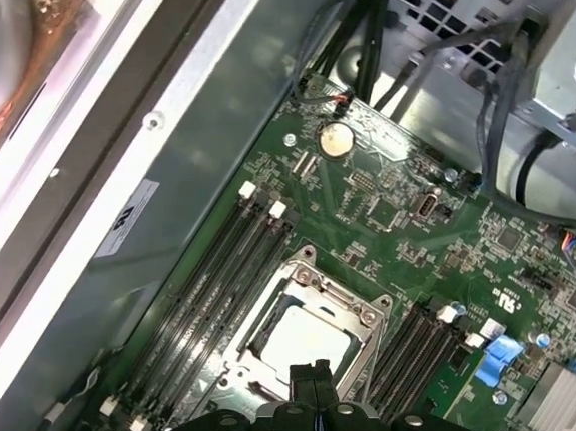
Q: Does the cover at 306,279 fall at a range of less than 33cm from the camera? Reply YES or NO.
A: YES
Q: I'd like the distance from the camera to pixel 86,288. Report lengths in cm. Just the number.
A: 13.1
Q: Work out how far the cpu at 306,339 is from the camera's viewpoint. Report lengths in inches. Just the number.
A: 9.1
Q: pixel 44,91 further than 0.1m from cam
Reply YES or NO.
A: YES
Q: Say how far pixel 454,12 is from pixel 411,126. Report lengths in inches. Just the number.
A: 2.7
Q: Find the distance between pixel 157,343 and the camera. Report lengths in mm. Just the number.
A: 237
